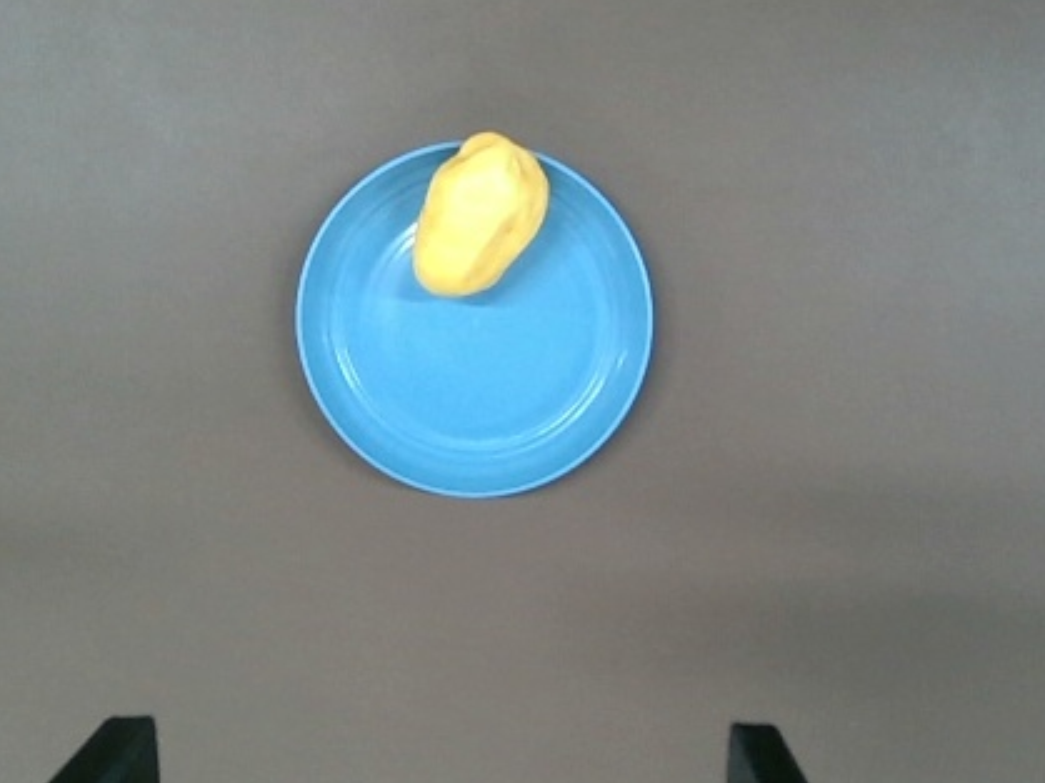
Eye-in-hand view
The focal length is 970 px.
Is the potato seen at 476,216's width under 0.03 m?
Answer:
no
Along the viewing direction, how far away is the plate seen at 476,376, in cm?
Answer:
approx. 56.1 cm
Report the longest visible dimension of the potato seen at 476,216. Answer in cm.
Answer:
approx. 8.8 cm
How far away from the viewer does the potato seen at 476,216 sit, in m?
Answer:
approx. 0.496 m
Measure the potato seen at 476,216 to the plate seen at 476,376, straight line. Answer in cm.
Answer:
approx. 10.4 cm
